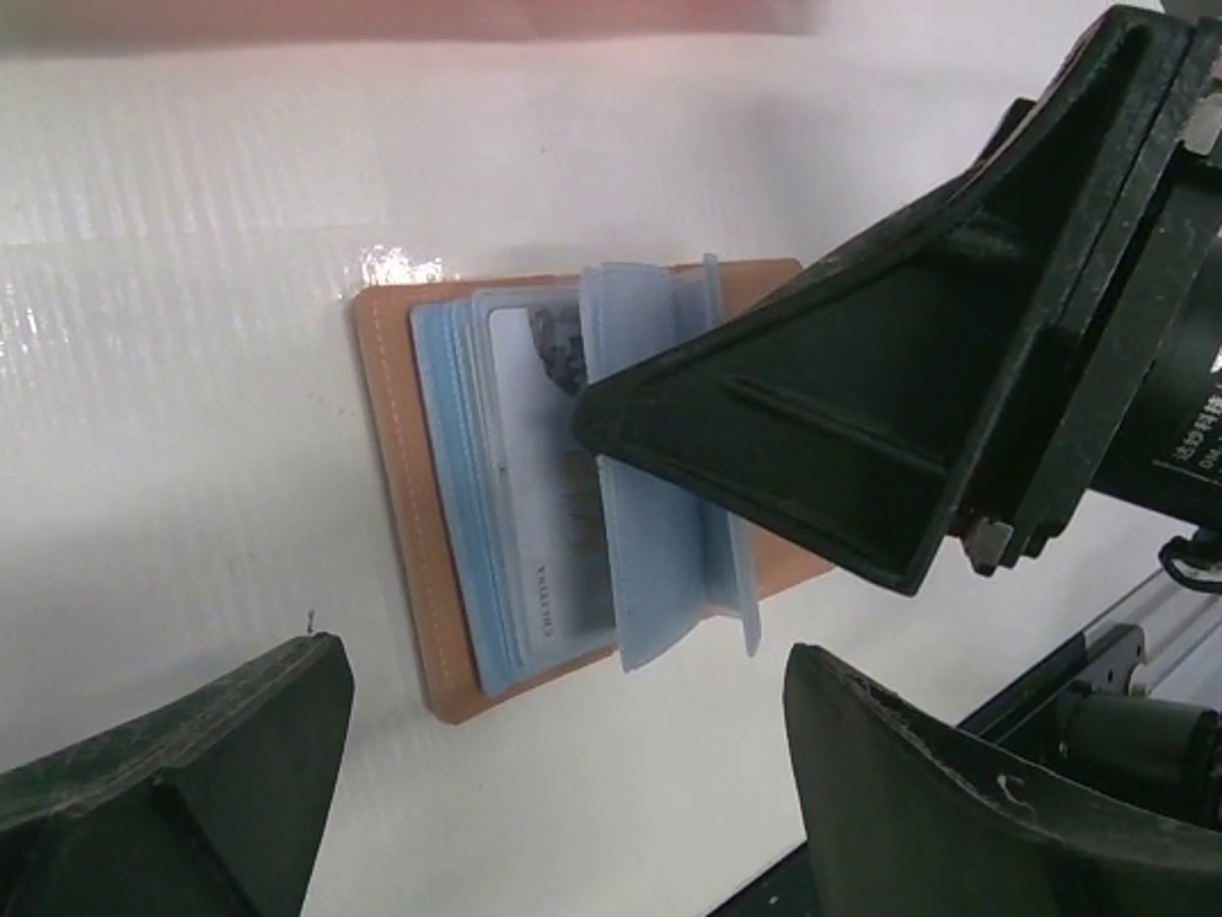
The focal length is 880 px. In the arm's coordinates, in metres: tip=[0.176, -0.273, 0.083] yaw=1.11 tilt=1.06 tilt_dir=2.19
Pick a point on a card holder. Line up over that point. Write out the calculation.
Card holder: pixel (436, 461)
Where the gripper would land: (370, 609)
Error right in the image ~ 0.013 m
Error up in the image ~ 0.035 m
Image right, in the arm's axes = (cos(yaw), sin(yaw)) = (cos(1.11), sin(1.11)) = (0.445, 0.896)
Image up, in the arm's axes = (-sin(yaw), cos(yaw)) = (-0.896, 0.445)
Move = error right * image right + error up * image up = 0.013 * (0.445, 0.896) + 0.035 * (-0.896, 0.445) = (-0.026, 0.027) m
Goal = tip + move = (0.176, -0.273) + (-0.026, 0.027) = (0.150, -0.246) m
Distance to move = sqrt((-0.026)**2 + 0.027**2) = 0.037 m
Already lined up (within 0.02 m)? 0.037 >= 0.02, so no
